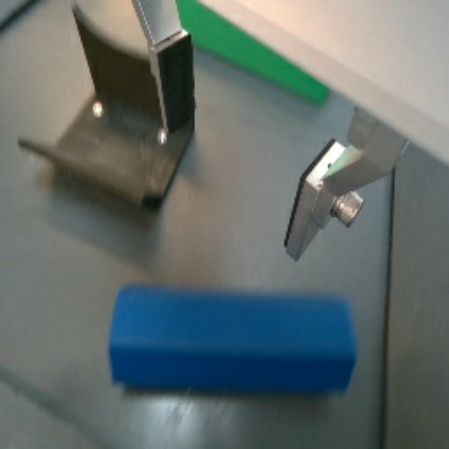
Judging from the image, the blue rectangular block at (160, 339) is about 14.6 centimeters long.
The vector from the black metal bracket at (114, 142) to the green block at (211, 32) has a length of 16.5 centimeters.
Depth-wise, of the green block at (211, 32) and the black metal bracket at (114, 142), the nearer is the black metal bracket.
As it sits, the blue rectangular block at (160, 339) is 4.6 centimeters tall.
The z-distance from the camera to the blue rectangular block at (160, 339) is 16.1 centimeters.
